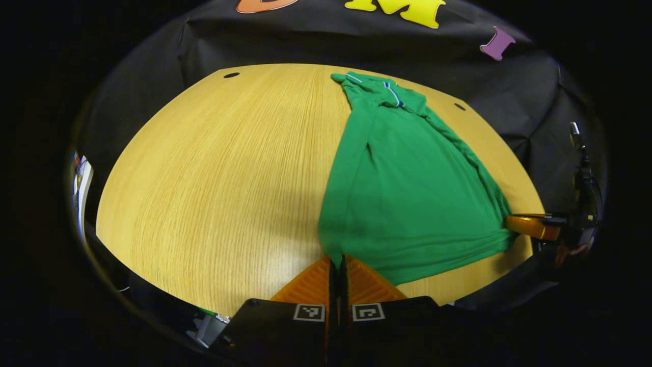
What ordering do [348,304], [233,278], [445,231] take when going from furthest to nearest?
[445,231] > [233,278] > [348,304]

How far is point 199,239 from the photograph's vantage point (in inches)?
4.57

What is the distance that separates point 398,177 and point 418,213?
0.192ft

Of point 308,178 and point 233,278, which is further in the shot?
point 308,178

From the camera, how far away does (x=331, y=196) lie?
169 millimetres

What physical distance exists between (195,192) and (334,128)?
20.4 centimetres

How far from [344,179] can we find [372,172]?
0.040m

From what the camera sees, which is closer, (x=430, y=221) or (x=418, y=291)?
(x=418, y=291)

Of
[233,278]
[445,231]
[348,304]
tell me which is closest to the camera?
[348,304]

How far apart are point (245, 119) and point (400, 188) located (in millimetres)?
242

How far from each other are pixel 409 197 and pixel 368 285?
132 millimetres

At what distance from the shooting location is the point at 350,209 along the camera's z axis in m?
0.164

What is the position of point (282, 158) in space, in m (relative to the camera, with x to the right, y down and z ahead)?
(-0.047, -0.034, 0.176)

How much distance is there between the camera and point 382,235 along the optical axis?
0.152 m

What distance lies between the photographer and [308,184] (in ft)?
0.559

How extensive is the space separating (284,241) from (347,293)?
0.080 m

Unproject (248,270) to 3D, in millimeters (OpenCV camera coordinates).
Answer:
(-65, 83, 111)

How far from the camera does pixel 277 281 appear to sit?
4.71 inches

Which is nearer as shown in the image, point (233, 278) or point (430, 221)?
point (233, 278)

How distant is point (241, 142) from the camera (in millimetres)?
182

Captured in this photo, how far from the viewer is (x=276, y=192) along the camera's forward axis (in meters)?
0.151

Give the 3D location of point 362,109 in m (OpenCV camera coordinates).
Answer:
(0.063, -0.144, 0.245)

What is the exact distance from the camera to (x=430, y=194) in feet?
0.616
